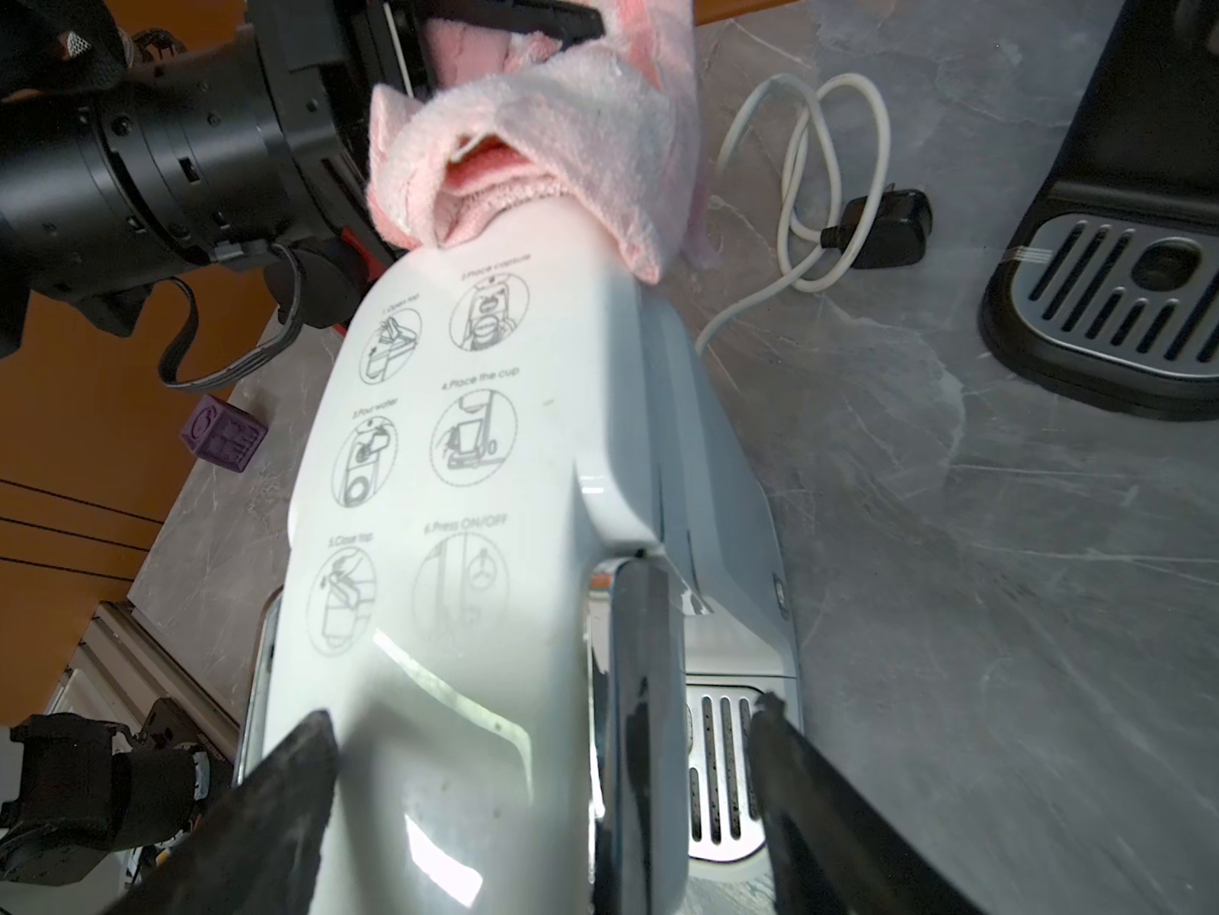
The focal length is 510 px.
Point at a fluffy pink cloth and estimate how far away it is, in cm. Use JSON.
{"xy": [538, 122], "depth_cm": 12.2}
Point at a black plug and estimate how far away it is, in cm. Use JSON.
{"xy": [893, 245], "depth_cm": 31.3}
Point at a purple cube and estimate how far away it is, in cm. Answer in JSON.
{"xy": [222, 433], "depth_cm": 56.0}
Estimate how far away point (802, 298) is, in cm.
34.7
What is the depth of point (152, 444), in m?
0.638
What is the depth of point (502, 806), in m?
0.084
